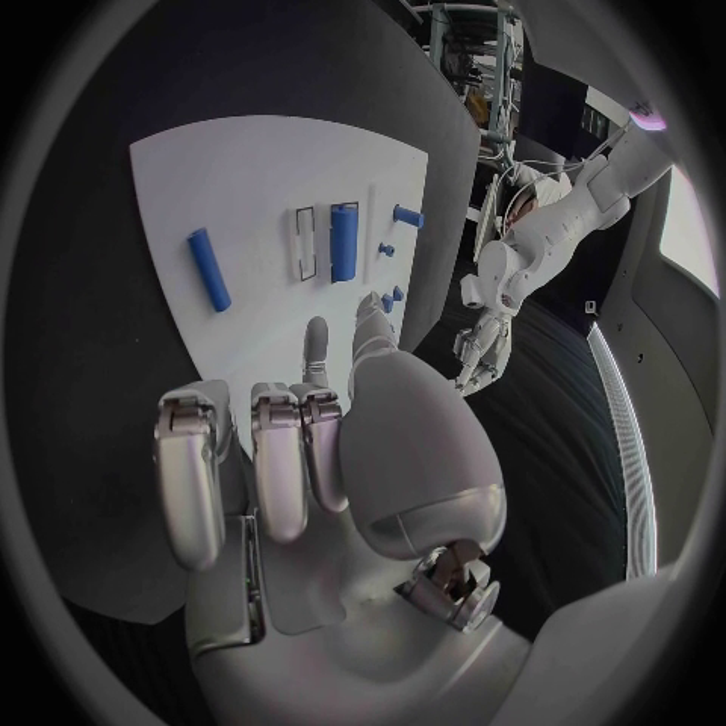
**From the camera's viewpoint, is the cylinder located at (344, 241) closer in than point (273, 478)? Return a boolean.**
false

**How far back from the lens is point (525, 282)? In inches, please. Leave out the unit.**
11

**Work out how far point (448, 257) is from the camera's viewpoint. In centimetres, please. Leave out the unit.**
61

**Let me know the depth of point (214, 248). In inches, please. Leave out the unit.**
5

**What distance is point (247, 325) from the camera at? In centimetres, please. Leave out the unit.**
17

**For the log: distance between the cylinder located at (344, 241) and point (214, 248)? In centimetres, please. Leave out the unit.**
12

